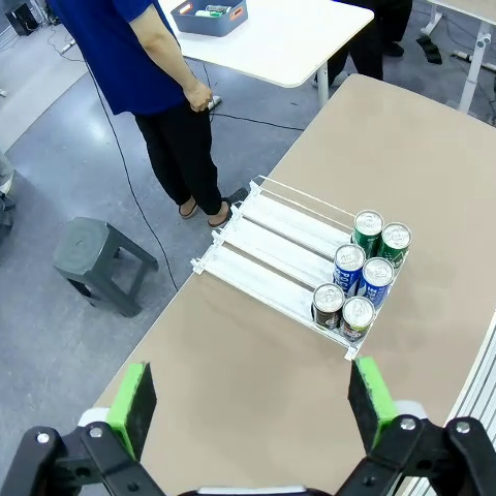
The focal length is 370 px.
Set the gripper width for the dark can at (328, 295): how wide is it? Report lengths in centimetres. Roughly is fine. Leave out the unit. 5
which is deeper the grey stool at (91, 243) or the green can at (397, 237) grey stool
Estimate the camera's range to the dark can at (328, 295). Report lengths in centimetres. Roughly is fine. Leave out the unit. 59
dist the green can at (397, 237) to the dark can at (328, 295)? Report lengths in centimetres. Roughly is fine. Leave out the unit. 16
